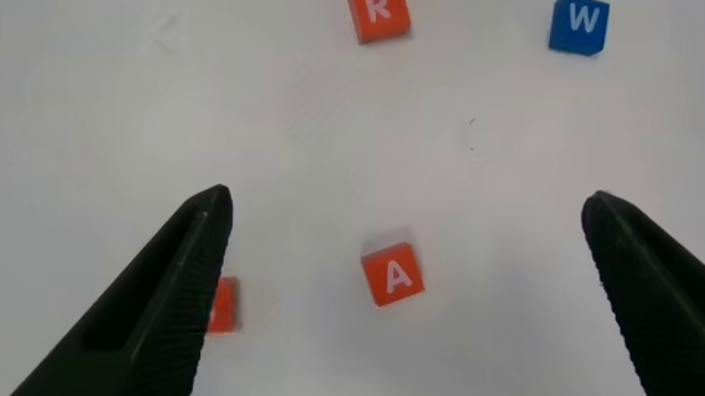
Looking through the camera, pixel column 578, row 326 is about 30 cm away.
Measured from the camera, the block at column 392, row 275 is 27 cm away.
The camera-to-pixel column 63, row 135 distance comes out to 26 cm.
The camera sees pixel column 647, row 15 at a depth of 31 cm.
